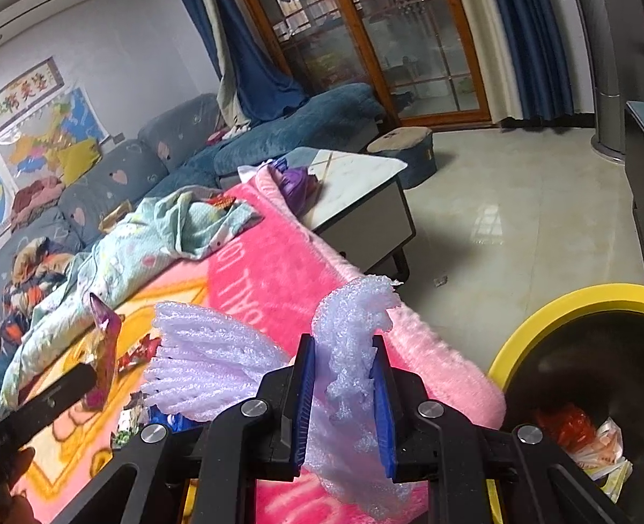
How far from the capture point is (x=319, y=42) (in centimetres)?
224.8

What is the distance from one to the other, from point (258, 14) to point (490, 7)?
1914 millimetres

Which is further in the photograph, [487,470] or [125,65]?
[125,65]

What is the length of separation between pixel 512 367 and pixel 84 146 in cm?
321.5

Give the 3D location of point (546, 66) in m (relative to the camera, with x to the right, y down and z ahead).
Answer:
(1.182, -1.063, 1.224)

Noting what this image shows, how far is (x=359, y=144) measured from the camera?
2095mm

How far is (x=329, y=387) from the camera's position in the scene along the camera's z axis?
10.7 cm

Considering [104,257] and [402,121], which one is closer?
[104,257]

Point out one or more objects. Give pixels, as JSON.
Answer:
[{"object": "soft purple foam net", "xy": [350, 341]}]

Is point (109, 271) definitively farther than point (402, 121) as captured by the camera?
No

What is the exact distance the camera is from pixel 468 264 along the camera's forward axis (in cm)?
105.2

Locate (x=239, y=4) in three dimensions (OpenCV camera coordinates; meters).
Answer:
(-0.741, -2.179, 2.102)

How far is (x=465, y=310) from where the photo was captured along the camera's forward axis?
920mm

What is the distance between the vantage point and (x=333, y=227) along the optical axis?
34.09 inches

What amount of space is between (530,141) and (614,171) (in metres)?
0.57

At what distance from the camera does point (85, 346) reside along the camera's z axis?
0.52 m

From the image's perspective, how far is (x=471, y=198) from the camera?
1.34 metres

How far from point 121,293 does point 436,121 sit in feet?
7.38
